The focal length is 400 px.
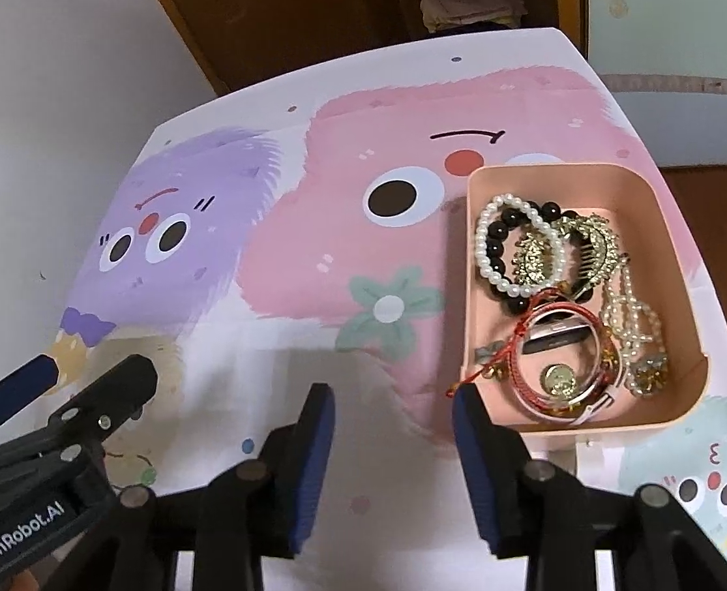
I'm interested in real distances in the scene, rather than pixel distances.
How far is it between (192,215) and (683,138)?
1.288 metres

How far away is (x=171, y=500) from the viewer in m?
0.074

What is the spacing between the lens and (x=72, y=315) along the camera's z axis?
40.3 centimetres

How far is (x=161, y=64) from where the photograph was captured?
1.152 meters

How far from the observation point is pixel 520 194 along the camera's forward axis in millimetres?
261

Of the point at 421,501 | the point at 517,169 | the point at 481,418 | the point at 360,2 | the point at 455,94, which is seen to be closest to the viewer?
the point at 481,418

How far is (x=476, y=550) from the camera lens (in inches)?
6.95

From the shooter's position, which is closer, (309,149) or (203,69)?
(309,149)

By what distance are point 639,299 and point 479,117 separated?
0.764ft

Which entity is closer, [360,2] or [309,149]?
[309,149]

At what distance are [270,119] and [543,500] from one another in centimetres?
49.8

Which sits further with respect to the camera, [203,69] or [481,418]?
[203,69]

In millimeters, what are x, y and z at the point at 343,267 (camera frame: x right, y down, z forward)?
(-15, -21, 302)

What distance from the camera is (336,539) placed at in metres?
0.203

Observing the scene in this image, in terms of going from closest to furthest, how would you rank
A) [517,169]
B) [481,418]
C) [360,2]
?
[481,418], [517,169], [360,2]

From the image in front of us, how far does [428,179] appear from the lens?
32.4 centimetres

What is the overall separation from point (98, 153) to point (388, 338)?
1124 millimetres

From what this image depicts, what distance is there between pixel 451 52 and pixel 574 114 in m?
0.197

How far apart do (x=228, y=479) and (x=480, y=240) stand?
0.720 ft

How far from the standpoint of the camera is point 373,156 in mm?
360

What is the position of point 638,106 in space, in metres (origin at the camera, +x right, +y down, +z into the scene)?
(0.732, -0.512, 0.797)

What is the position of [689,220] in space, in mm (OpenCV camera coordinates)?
(954, -222, 870)

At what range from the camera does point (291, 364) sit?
0.274 metres
